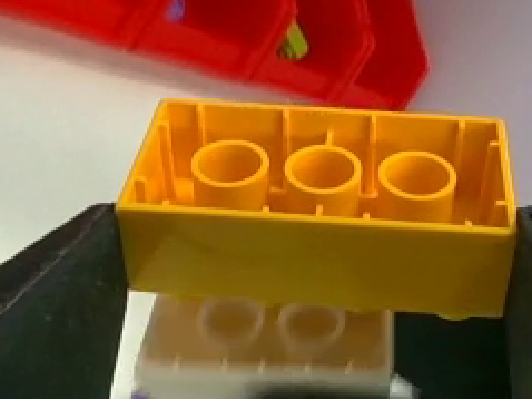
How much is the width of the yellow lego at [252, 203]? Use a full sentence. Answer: Width-wise, the yellow lego at [252, 203] comes in at 34 mm.
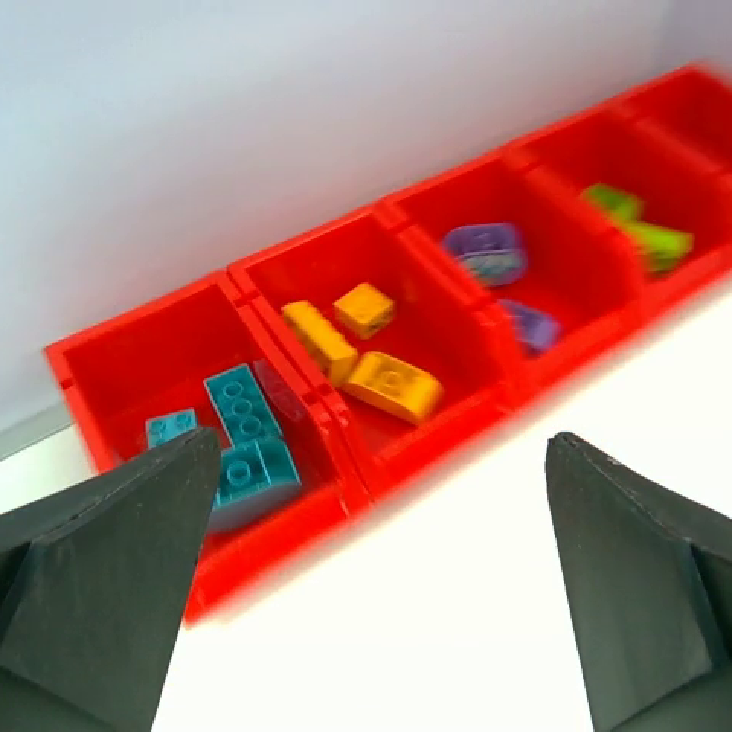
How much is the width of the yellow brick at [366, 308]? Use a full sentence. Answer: Width-wise, the yellow brick at [366, 308] comes in at 37 mm.
